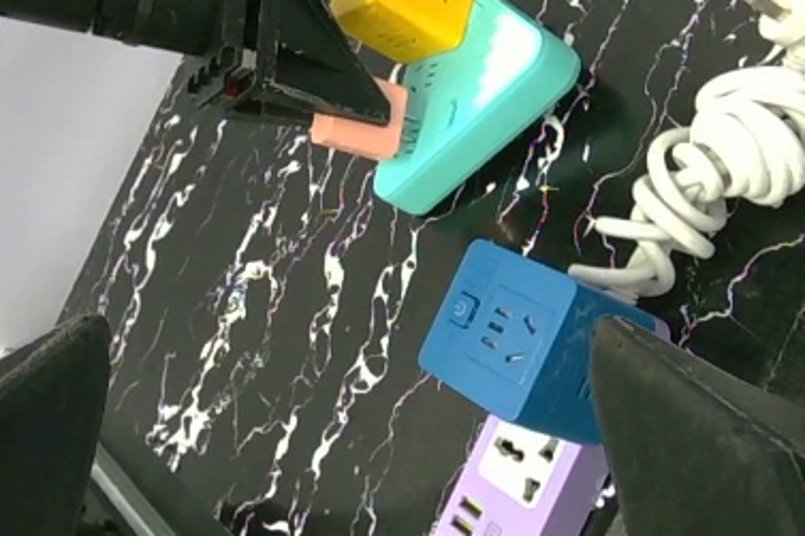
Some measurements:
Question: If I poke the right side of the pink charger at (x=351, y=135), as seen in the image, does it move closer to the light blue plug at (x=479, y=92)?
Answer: no

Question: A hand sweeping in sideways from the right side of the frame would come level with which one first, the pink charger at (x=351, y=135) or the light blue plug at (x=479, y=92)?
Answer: the light blue plug

